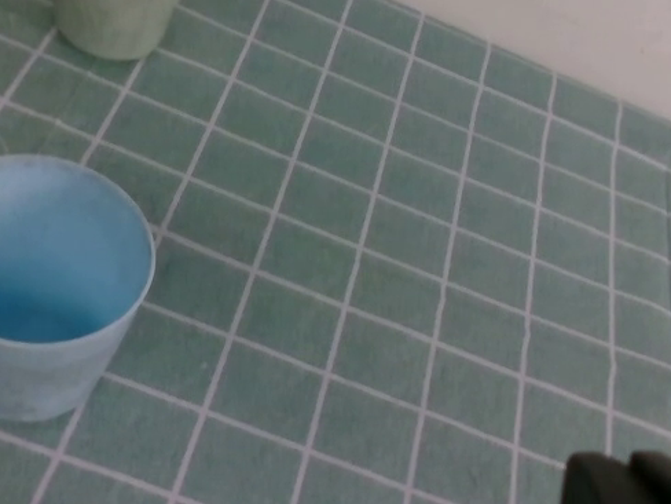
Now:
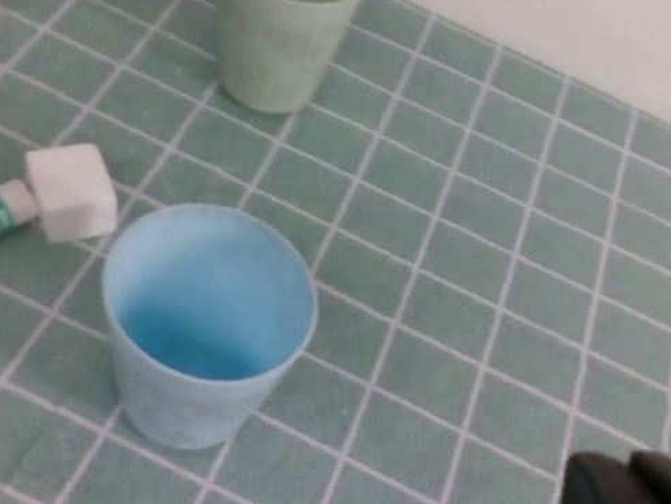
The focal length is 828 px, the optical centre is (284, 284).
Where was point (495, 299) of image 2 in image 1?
[355, 239]
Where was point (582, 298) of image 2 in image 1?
[440, 232]
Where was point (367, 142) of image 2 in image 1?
[221, 87]
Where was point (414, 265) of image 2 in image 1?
[272, 210]
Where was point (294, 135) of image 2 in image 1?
[142, 83]
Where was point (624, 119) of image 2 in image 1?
[479, 54]
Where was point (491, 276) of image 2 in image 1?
[351, 216]
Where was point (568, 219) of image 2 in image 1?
[426, 156]
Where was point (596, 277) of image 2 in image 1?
[453, 210]
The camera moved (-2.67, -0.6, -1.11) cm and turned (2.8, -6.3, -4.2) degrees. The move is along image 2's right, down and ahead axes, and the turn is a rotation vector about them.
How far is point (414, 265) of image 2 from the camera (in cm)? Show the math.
Match in image 1: (272, 210)
Lens distortion: small
With the camera's turn undone = (272, 210) rotated by (-2.8, 6.3, 4.2) degrees = (367, 253)
Disparity in x = 367 - 414 = -47 px
Pixels from centre = 367 - 284 = 83 px
Depth = (focal length * move right - pixels from centre * move ahead) / disparity = (828 * (-2.67) - 83 * (-1.11)) / (-47) = (-2210.76 - (-92.13)) / (-47) = -2118.63 / (-47) = 45.1 cm
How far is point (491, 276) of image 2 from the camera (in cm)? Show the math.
Match in image 1: (351, 216)
Lens distortion: small
With the camera's turn undone = (351, 216) rotated by (-2.8, 6.3, 4.2) degrees = (447, 264)
Disparity in x = 447 - 491 = -44 px
Pixels from centre = 447 - 284 = 163 px
Depth = (focal length * move right - pixels from centre * move ahead) / disparity = (828 * (-2.67) - 163 * (-1.11)) / (-44) = (-2210.76 - (-180.93)) / (-44) = -2029.83 / (-44) = 46.1 cm
